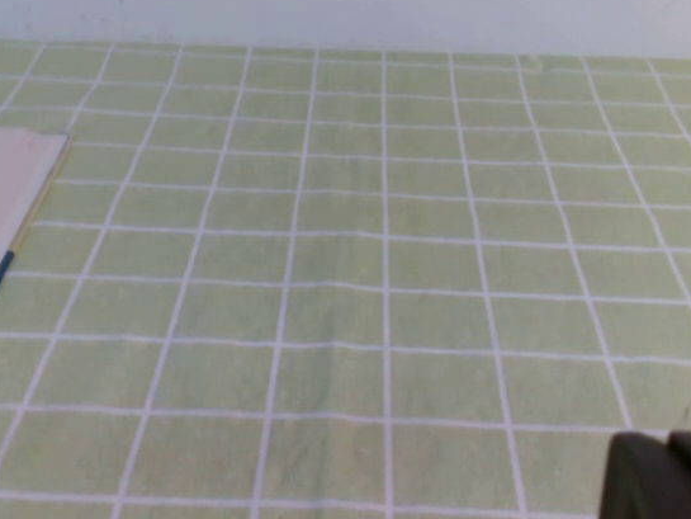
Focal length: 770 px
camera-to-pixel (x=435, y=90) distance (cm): 52.6
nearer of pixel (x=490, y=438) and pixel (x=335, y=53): pixel (x=490, y=438)
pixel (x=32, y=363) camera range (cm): 32.3
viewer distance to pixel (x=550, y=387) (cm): 32.2
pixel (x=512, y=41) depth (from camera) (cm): 57.0
